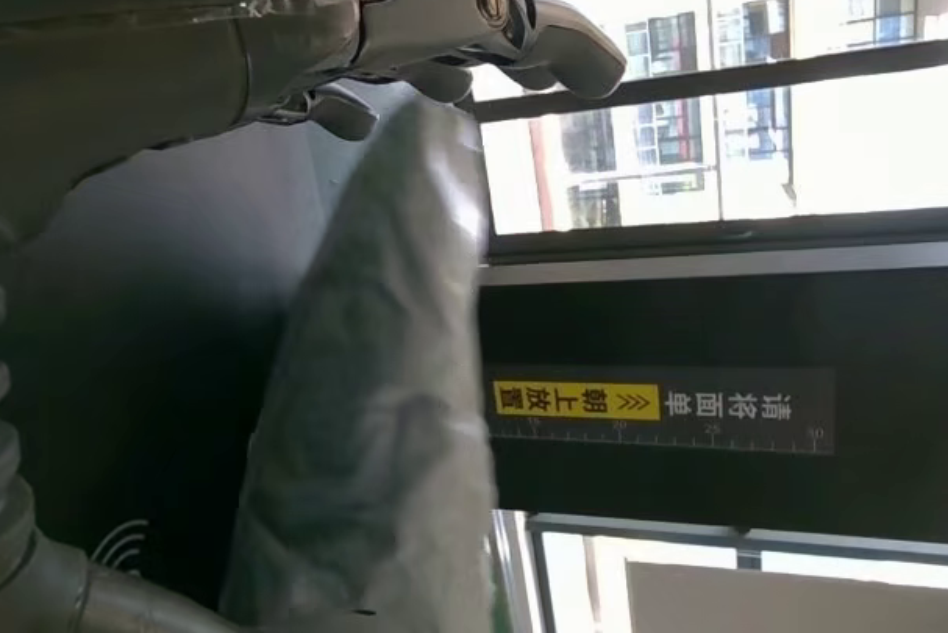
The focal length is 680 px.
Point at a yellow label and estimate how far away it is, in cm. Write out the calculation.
Position in the image: (522, 397)
Opposite edges: (493, 397), (657, 403)
Size in pixels = √((657 − 493)² + (403 − 397)²) = 164 px
Actual size ≈ 8.5 cm
Depth = focal length × actual size ÷ size in pixels = 680 × 8.5 ÷ 164 = 35.2 cm
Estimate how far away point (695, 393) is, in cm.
33.1
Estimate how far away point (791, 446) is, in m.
0.321
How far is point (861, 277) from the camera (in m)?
0.291
